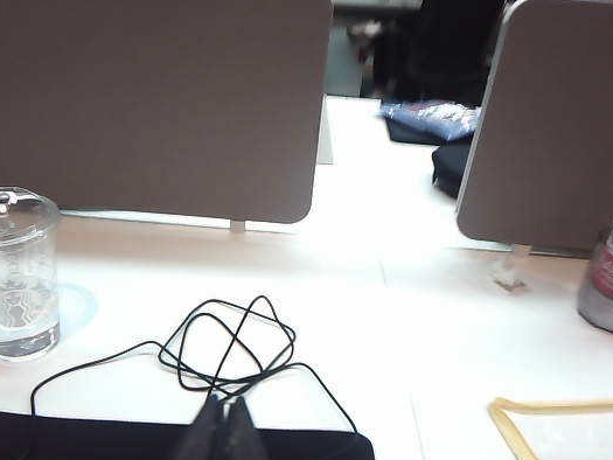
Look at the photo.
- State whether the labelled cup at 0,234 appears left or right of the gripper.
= left
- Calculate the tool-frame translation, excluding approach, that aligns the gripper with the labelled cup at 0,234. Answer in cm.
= 23.2 left / 16.9 down
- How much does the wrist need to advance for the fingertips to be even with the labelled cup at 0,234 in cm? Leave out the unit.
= 30.7
